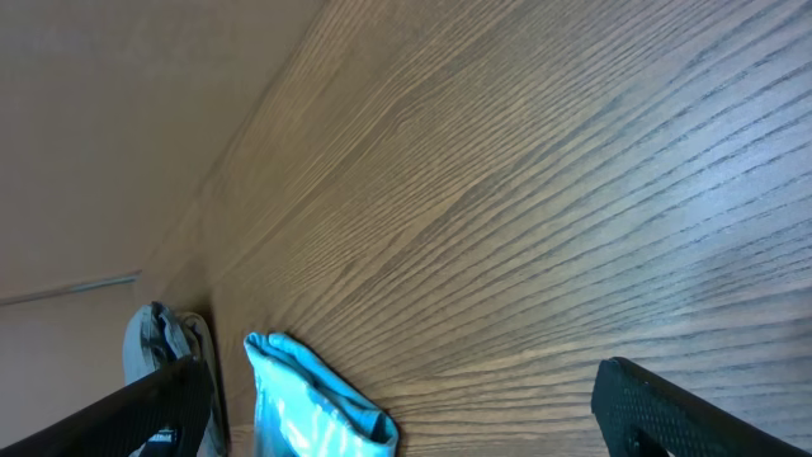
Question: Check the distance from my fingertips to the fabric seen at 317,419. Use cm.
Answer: 35.6 cm

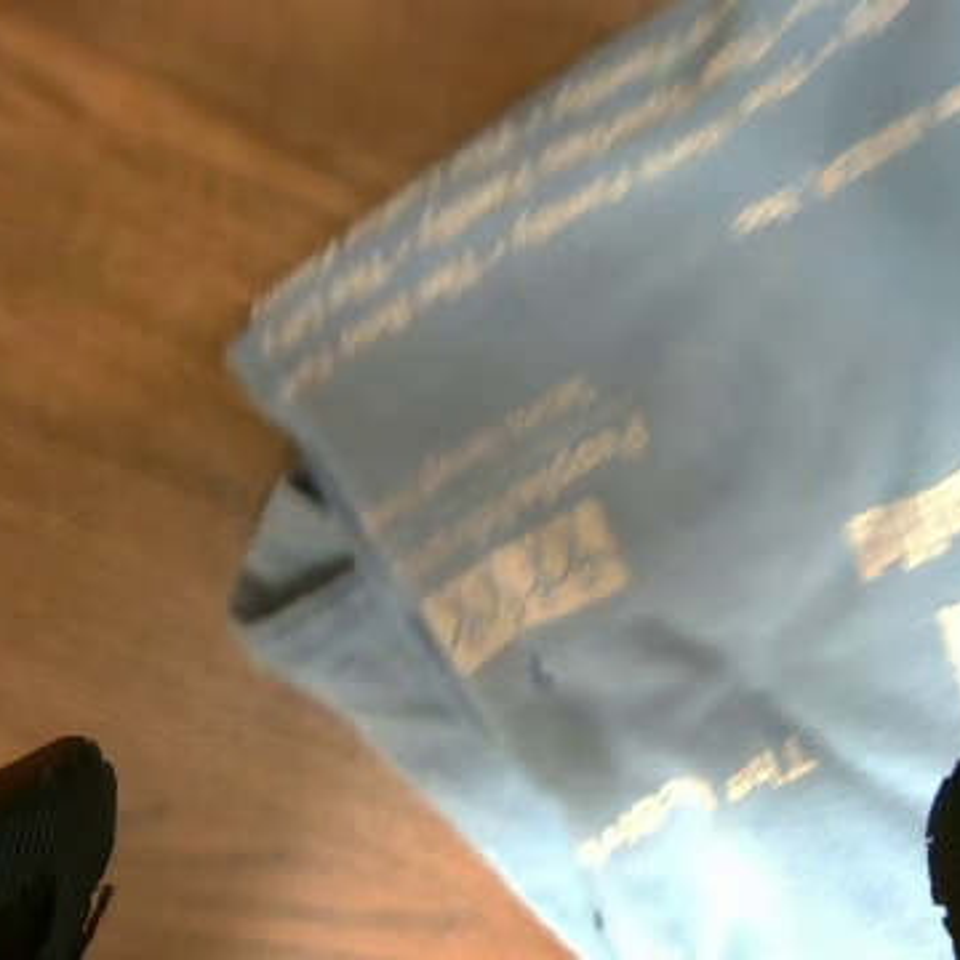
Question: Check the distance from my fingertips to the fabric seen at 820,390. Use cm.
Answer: 10.8 cm

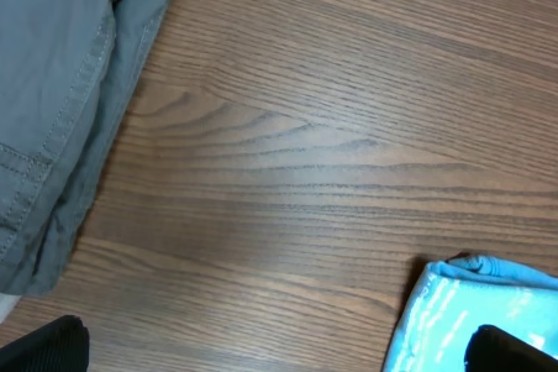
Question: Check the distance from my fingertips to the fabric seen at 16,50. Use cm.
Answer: 19.6 cm

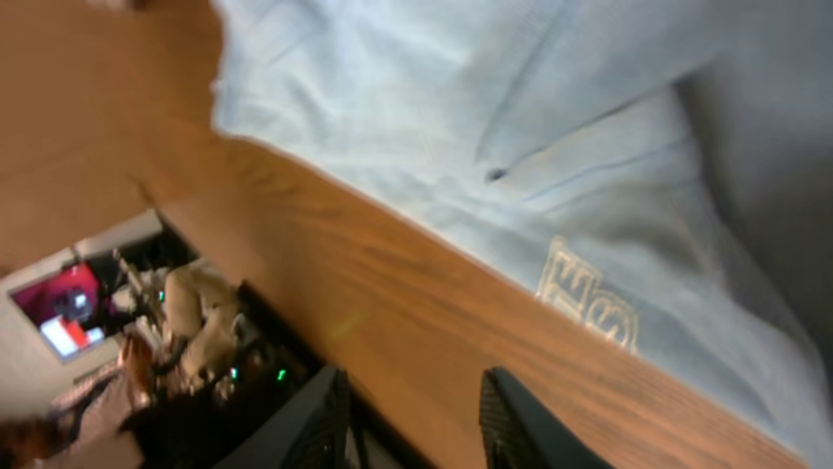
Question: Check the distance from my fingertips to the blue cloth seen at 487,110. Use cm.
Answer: 9.6 cm

